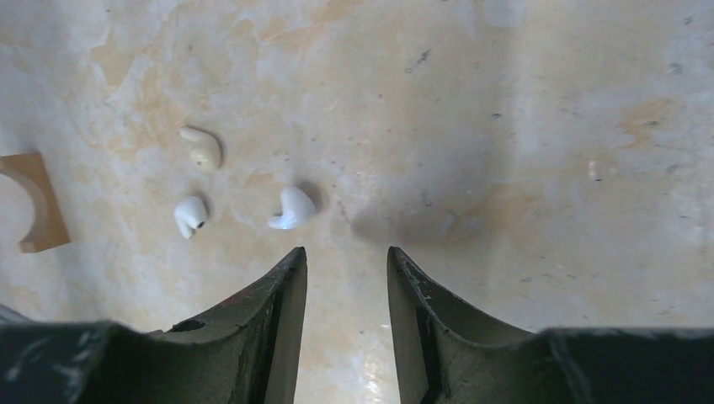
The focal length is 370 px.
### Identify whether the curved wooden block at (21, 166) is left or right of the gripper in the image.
My answer: left.

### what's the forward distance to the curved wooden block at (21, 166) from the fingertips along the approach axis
Looks like 12.0 cm.

